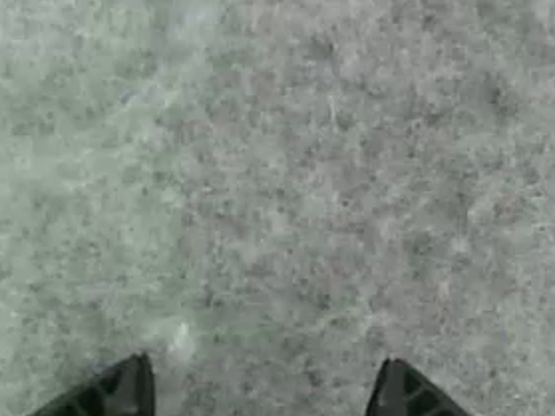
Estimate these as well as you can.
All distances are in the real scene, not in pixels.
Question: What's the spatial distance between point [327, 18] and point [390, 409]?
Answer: ~62 mm

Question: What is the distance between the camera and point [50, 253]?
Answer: ~130 mm

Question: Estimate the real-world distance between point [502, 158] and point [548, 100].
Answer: ~13 mm

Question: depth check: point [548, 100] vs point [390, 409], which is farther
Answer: point [548, 100]

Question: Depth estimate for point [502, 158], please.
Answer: ~146 mm

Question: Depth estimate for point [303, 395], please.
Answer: ~135 mm

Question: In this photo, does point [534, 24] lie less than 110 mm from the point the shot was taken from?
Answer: no

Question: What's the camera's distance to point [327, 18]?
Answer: ~143 mm

